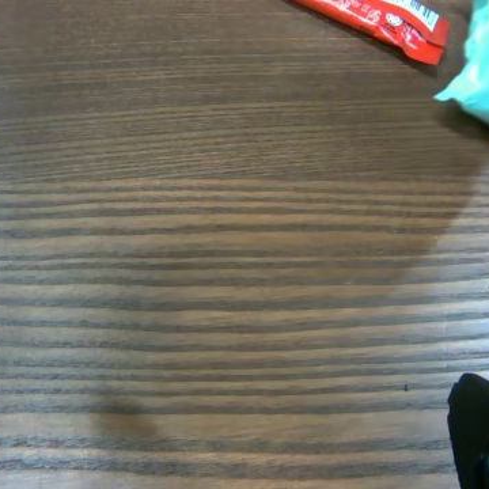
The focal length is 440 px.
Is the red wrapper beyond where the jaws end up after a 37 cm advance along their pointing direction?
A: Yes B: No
B: No

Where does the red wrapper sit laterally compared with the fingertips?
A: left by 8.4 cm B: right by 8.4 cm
B: right by 8.4 cm

